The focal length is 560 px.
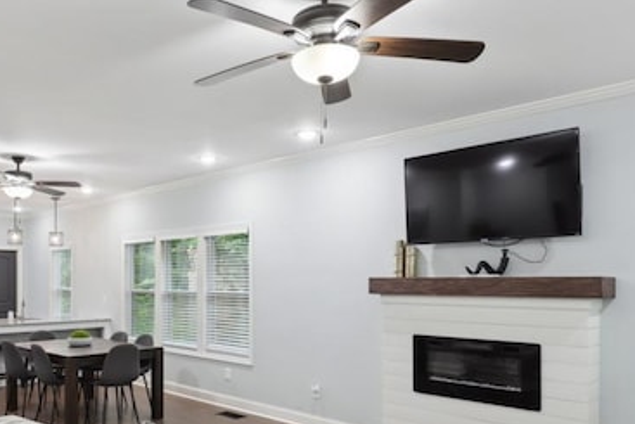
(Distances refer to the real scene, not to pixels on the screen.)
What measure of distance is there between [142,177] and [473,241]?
3958 mm

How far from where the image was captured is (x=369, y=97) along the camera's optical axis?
4.02 m

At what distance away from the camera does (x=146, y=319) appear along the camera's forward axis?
7287 mm

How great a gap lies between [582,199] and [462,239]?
80 cm

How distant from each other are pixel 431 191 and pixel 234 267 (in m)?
2.57

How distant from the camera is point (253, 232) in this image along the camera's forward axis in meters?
6.01

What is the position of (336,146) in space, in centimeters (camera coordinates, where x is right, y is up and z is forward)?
(15, 59, 537)

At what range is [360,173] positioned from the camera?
17.2 feet

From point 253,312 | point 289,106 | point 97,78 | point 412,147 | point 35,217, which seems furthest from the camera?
point 35,217

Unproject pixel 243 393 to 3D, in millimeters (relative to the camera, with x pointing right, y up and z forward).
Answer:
(-816, -2000, 5957)

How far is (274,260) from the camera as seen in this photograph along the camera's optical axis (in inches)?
228

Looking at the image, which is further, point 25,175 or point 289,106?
point 25,175

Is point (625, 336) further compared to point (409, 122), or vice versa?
point (409, 122)

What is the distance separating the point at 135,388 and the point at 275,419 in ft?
7.69

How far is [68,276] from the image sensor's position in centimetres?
871

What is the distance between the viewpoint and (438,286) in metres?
4.40

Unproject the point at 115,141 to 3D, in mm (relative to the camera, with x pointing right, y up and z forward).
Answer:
(-1813, 636, 4891)

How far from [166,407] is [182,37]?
4.46 m

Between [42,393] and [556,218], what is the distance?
5174mm

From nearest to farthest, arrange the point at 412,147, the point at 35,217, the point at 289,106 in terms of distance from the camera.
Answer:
the point at 289,106 < the point at 412,147 < the point at 35,217

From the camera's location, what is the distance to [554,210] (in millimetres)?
4100

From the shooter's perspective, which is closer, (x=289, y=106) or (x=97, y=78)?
(x=97, y=78)

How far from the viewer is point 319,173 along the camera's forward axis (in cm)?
552
